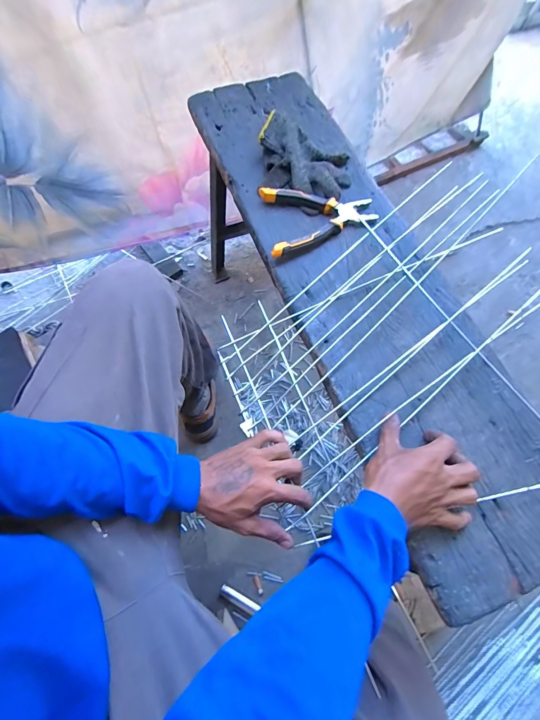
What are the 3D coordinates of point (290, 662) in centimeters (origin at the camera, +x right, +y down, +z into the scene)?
(1.5, 22.4, 25.5)

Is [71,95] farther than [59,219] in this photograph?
No

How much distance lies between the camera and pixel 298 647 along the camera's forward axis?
0.262m

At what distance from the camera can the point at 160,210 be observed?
0.969 m

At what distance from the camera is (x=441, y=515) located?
0.376 metres

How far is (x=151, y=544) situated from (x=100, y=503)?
7.9 cm

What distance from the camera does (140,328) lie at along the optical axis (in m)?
0.404

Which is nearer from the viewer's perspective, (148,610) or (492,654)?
(148,610)

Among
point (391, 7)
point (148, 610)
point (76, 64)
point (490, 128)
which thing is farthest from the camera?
point (490, 128)

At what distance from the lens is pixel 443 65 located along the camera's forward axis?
3.284ft

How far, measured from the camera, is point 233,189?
60.7 centimetres

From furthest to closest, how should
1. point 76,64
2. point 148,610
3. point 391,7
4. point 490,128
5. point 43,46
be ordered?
point 490,128, point 391,7, point 76,64, point 43,46, point 148,610

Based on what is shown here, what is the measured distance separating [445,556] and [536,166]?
1.382 meters

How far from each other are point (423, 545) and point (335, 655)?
0.206 meters

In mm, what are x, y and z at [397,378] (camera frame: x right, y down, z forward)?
(178, 26, 482)

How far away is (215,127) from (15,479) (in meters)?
0.653

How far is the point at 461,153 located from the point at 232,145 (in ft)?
3.191

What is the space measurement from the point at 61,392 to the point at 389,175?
1.188 metres

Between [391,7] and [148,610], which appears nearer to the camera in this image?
[148,610]

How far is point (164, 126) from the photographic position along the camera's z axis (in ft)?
2.775

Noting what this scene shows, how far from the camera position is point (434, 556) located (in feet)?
1.329

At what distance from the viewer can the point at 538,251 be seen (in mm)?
1073

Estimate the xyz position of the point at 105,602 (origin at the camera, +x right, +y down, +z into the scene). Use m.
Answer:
(-0.161, 0.237, 0.338)
